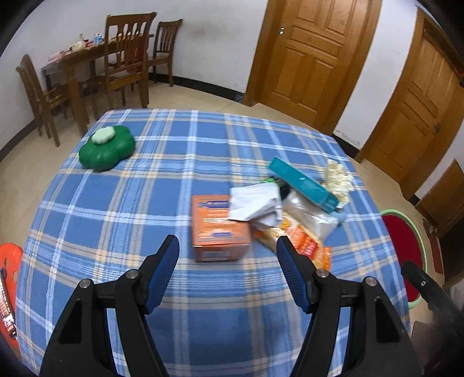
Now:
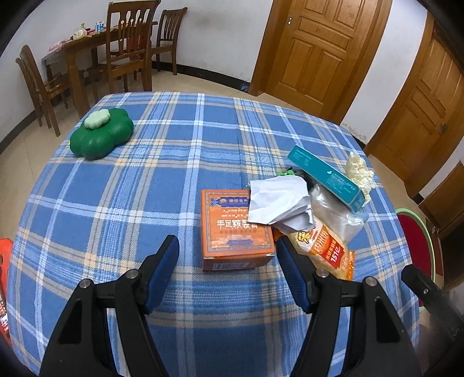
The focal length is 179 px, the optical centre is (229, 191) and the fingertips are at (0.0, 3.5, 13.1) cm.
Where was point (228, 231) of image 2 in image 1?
[212, 226]
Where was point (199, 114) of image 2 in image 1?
[193, 131]
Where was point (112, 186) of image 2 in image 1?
[119, 194]
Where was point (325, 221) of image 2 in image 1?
[301, 221]
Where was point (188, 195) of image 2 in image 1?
[183, 201]
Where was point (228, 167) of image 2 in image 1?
[217, 177]
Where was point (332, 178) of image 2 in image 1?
[304, 183]
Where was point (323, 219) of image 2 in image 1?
[299, 219]
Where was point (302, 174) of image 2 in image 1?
[281, 181]
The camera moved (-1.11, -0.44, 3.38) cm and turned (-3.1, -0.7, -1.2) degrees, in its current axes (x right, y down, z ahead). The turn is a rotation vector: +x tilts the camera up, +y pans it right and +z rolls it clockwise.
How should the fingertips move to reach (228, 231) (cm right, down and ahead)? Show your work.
Match in image 1: (212, 226)
Lens distortion: small
Corrected for the turn = (212, 226) rotated by (3.1, 0.7, 1.2) degrees = (214, 216)
Shift in y = 216 - 231 = -15 px
Pixels from centre = 216 - 191 = 25 px
Depth = (focal length * move down - pixels from centre * move ahead) / shift = (179 * (-0.44) - 25 * 3.38) / (-15) = (-78.76 - 84.5) / (-15) = -163.26 / (-15) = 10.9 cm
Right of the camera = (x - centre x) * depth / focal length = (228 - 229) * 10.9 / 179 = -0.1 cm
Down from the camera = (y - centre y) * depth / focal length = (231 - 191) * 10.9 / 179 = 2.4 cm
Offset = (right, down, depth) - fingertips = (-0.1, 2.4, 10.9) - (0.0, 3.5, 13.1) = (-0.1, -1.1, -2.2) cm
Would closing now pinch that exact spot? maybe
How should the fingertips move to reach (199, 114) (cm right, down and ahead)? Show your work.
Match in image 1: (193, 131)
Lens distortion: small
Corrected for the turn = (193, 131) rotated by (3.1, 0.7, 1.2) degrees = (196, 119)
Shift in y = 119 - 114 = 5 px, too small to triangulate
Estimated depth ≈ 25.6 cm
Right of the camera ≈ -4.7 cm
Down from the camera ≈ -11.9 cm
Offset = (right, down, depth) - fingertips = (-4.7, -11.9, 25.6) - (0.0, 3.5, 13.1) = (-4.7, -15.4, 12.5) cm
Would closing now pinch that exact spot? no
